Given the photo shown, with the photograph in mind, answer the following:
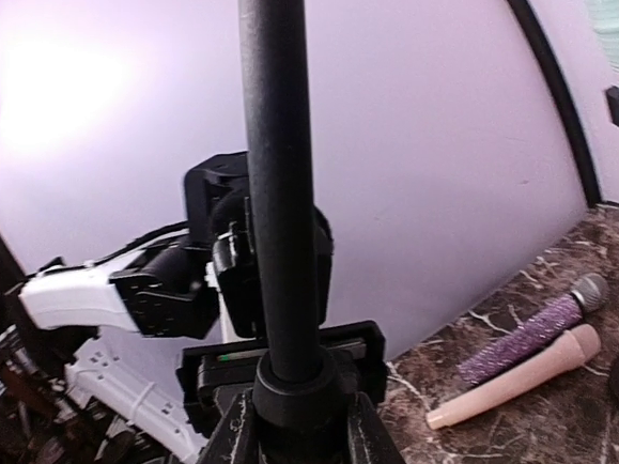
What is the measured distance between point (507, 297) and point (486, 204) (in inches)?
6.39

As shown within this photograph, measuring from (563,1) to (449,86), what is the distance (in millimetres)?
256

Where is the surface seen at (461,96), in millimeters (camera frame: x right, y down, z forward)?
(248, -218, 534)

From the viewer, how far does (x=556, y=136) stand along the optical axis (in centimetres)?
56.9

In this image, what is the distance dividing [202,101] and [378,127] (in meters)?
0.265

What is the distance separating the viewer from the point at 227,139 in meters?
0.511

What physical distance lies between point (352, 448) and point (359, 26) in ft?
1.827

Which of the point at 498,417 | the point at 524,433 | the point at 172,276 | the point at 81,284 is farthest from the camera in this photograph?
the point at 498,417

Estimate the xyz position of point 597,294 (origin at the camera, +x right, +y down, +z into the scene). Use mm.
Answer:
(377, 84, 374)

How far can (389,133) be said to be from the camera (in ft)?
1.758

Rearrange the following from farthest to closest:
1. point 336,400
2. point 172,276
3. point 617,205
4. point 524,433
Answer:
point 617,205 > point 524,433 > point 172,276 > point 336,400

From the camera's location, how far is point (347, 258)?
1.893 ft

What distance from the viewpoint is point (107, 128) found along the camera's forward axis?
483mm

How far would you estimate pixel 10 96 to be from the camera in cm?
44.1

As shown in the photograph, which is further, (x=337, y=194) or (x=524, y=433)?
(x=337, y=194)

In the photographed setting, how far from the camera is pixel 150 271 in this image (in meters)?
0.237

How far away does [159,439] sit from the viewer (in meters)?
0.360

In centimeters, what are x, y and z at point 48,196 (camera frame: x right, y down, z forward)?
(-42.8, -5.7, 49.4)

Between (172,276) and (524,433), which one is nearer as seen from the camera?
(172,276)

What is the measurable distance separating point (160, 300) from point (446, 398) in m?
0.396

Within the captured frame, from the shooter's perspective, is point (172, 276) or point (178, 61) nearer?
point (172, 276)

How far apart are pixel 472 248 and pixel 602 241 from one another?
0.240 meters

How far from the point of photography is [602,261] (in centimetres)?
44.8
